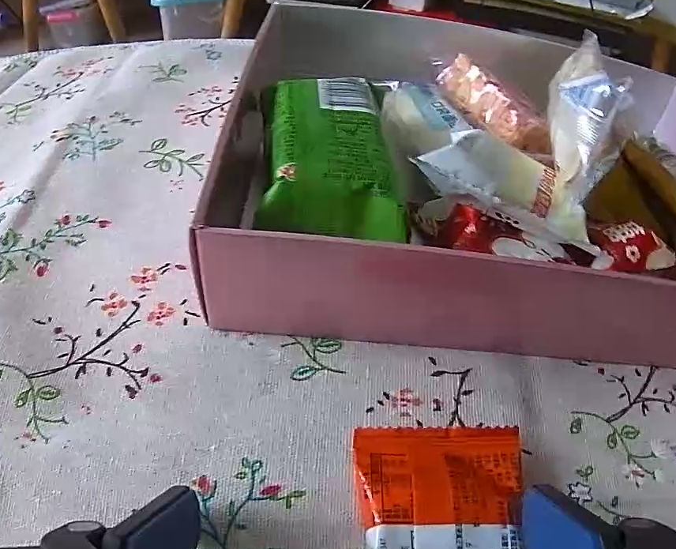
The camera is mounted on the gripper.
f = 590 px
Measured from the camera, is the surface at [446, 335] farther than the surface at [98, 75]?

no

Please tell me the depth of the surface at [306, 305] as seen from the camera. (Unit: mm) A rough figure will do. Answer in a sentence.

The scene depth at the surface at [306, 305] is 180 millimetres.

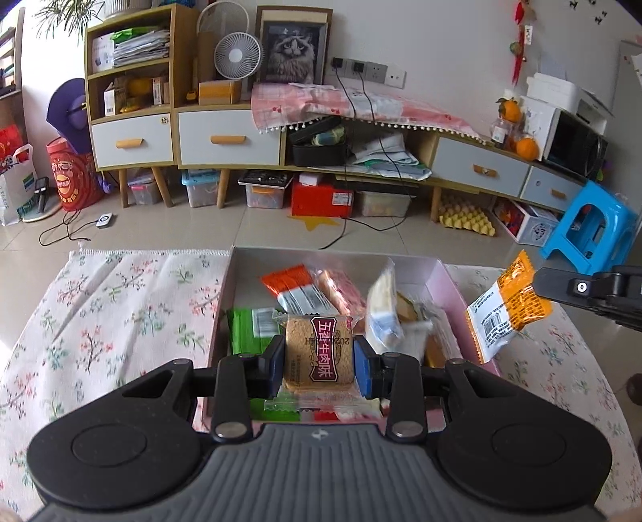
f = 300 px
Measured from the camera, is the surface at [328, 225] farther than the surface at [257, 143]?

yes

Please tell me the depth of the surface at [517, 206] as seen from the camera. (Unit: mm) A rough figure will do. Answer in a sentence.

The scene depth at the surface at [517, 206] is 1129 millimetres.

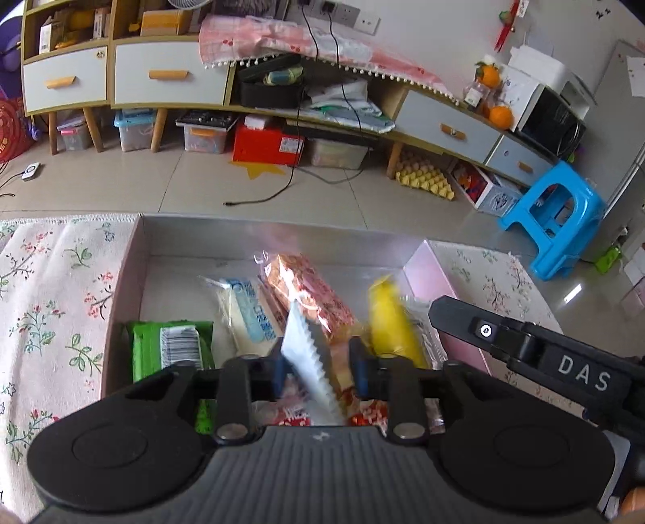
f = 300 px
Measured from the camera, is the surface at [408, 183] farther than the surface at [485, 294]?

yes

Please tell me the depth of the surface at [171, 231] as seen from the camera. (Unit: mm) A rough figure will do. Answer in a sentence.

The scene depth at the surface at [171, 231] is 193 millimetres.

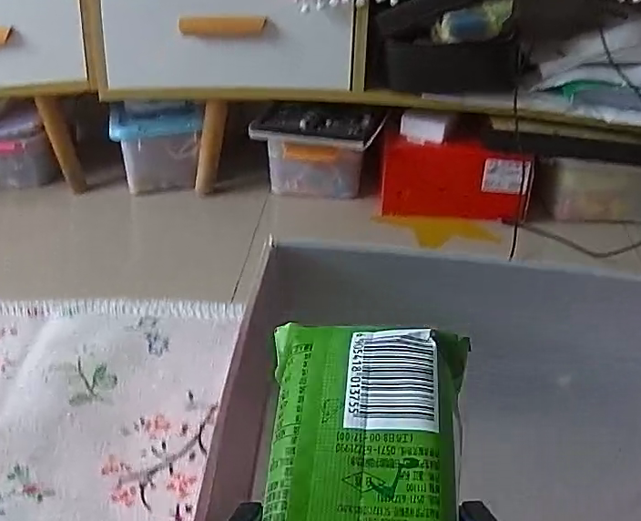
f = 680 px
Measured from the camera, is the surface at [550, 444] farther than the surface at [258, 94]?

no

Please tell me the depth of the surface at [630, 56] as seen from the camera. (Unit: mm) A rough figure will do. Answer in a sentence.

The scene depth at the surface at [630, 56] is 866 millimetres.

